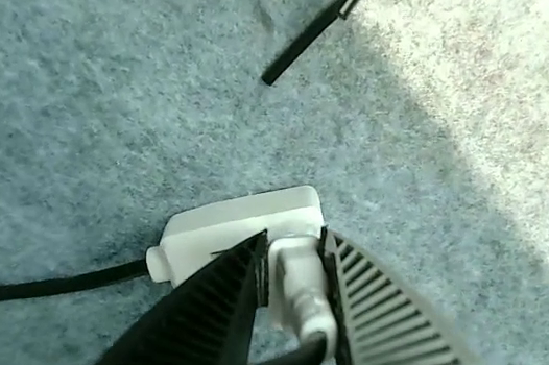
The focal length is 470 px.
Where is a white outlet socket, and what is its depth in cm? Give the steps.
Location: (231, 226)
Opposite edges: (146, 261), (318, 199)
Size in the image = sqrt((318 - 146)^2 + (261 - 199)^2) = 183 px
Physical size: about 5.6 cm
Distance = focal length * physical size / size in the image = 470 * 5.6 / 183 = 14.4 cm
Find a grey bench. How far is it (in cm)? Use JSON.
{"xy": [96, 87], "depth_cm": 13.9}
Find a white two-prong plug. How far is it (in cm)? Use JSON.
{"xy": [302, 295], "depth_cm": 11.1}
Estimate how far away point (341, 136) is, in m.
0.16
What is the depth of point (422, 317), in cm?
9.4
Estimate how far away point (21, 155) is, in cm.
14.2
